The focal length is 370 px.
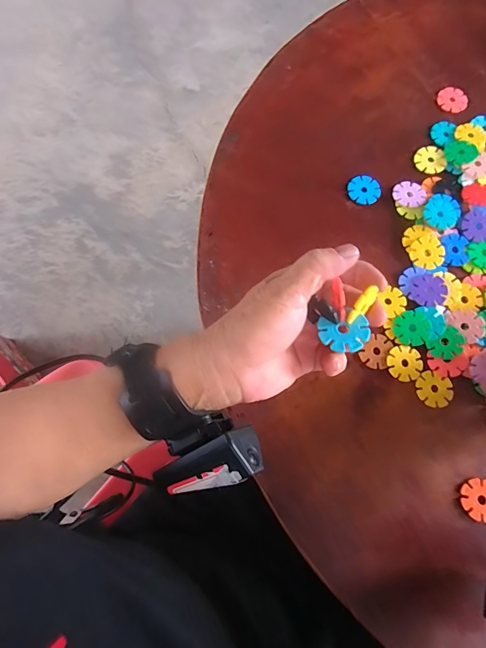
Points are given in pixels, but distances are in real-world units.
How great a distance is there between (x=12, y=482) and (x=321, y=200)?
0.344 m

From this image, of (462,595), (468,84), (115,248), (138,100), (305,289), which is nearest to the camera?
(305,289)

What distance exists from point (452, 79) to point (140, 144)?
31.90 inches

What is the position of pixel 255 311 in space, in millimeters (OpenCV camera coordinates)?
(7, -7, 220)

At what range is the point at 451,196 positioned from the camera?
1.218 feet

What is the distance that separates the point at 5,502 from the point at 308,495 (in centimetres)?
21.2

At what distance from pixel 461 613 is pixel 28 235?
1.066 m

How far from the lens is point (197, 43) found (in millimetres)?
1107

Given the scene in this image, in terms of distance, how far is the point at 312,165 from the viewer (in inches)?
15.26

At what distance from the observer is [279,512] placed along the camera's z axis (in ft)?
0.973

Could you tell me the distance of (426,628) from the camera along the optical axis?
0.279m

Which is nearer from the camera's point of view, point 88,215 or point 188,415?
point 188,415

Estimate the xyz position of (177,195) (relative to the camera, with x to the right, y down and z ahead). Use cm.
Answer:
(-17.2, -33.8, 98.4)

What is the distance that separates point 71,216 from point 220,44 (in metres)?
0.714

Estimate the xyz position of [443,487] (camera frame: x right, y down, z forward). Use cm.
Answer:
(16.5, 13.4, 30.7)

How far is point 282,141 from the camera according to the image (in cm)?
39.4

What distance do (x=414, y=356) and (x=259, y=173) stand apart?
23.6 cm

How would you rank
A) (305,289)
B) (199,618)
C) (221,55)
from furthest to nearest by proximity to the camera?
(221,55), (199,618), (305,289)

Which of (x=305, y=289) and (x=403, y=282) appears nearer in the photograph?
(x=305, y=289)

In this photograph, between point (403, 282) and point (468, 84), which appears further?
point (468, 84)

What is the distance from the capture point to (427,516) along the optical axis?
302 millimetres

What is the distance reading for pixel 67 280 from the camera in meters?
0.917

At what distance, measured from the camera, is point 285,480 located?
303 millimetres
